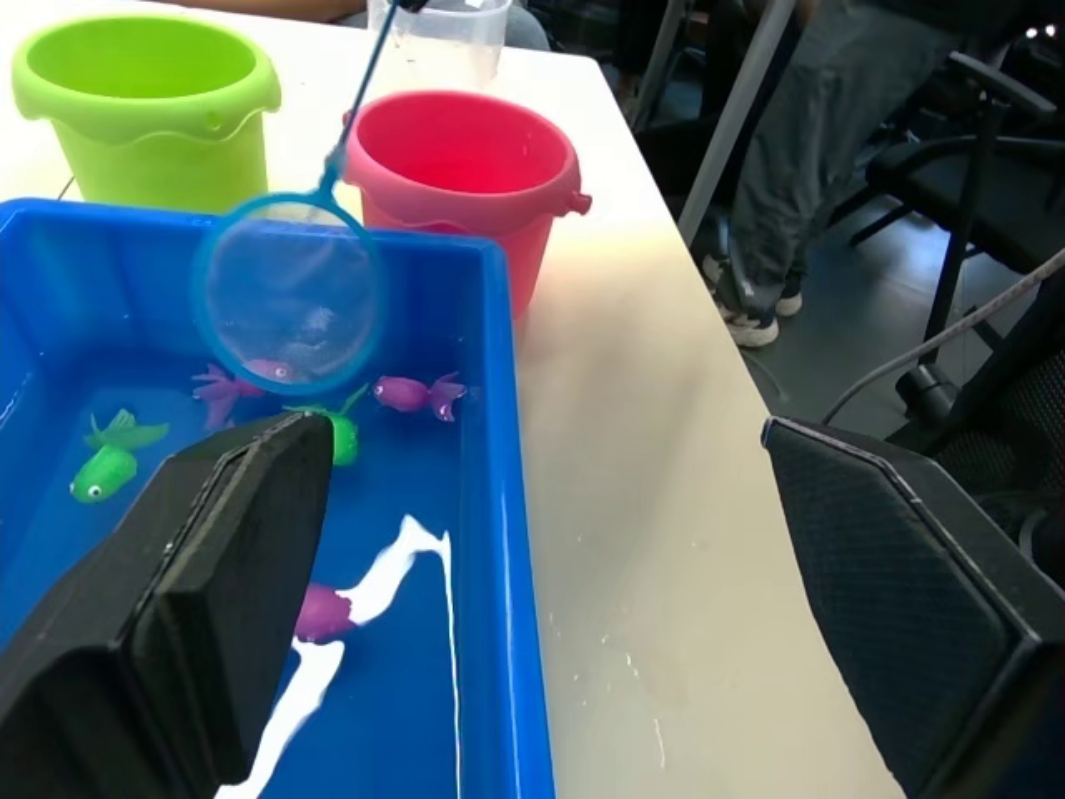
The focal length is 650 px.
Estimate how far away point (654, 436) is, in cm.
30.8
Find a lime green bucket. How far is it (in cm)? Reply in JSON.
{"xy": [120, 115], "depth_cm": 26.5}
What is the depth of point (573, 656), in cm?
21.9
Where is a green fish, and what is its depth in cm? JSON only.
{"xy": [108, 470], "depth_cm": 22.2}
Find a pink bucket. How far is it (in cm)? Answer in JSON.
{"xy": [441, 162], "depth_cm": 34.0}
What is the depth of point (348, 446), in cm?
24.1
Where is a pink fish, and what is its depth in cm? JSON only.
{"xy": [405, 395], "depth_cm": 26.2}
